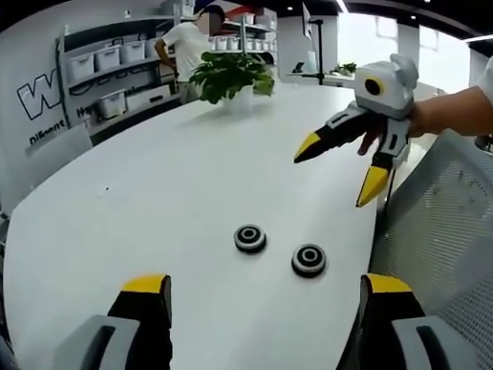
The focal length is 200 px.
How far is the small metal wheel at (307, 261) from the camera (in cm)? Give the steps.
Physical span: about 4.3 cm
Opposite edges: (291, 261), (326, 261)
Span in pixels = 326 - 291 = 35 px
Depth = focal length * physical span / span in pixels = 200 * 4.3 / 35 = 24.6 cm
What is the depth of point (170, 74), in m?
2.354
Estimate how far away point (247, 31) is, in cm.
327.7
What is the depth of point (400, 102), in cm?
19.0
